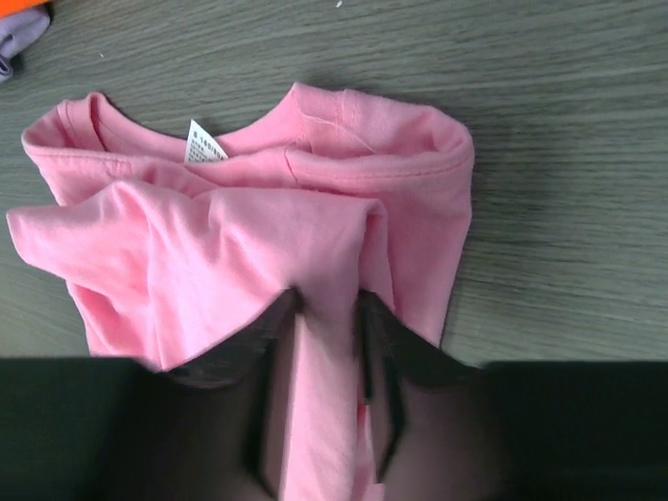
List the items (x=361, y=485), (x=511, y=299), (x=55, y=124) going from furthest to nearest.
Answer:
(x=55, y=124) → (x=361, y=485) → (x=511, y=299)

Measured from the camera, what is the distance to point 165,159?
21.6cm

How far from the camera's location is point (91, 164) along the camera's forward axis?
21.5cm

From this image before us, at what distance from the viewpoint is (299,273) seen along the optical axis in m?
0.143

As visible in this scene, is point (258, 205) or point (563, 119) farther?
point (258, 205)

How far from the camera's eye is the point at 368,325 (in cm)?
10.7

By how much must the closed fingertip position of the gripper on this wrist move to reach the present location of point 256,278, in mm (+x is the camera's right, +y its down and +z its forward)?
(-27, -7, 7)

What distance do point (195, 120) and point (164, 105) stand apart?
0.079ft

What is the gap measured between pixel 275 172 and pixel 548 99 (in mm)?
102

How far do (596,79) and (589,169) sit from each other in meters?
0.025

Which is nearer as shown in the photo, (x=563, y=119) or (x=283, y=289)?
(x=563, y=119)

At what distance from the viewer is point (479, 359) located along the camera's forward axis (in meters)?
0.159

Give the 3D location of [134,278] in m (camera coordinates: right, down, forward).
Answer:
(-0.104, 0.014, 0.209)

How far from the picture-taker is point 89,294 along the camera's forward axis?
0.730 ft

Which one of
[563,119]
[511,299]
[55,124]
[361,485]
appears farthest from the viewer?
[55,124]

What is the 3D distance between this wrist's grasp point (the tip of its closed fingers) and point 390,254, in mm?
29

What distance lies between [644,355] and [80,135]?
289mm

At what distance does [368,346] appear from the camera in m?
0.105

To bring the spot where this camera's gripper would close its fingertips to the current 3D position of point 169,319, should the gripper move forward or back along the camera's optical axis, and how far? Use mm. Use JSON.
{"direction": "forward", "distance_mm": 53}

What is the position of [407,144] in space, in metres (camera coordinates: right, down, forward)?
(0.025, -0.037, 0.144)

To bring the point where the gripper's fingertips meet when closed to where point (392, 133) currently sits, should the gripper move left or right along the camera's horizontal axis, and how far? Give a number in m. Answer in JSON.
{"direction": "right", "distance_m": 0.023}

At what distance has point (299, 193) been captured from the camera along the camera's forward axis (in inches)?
6.08

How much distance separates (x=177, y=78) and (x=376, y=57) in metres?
0.108

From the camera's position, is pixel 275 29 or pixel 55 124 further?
pixel 55 124

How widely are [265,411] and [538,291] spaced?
106 millimetres

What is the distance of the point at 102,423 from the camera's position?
0.103 feet

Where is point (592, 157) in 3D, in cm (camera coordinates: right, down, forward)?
(7.6, -2.7, 12.0)
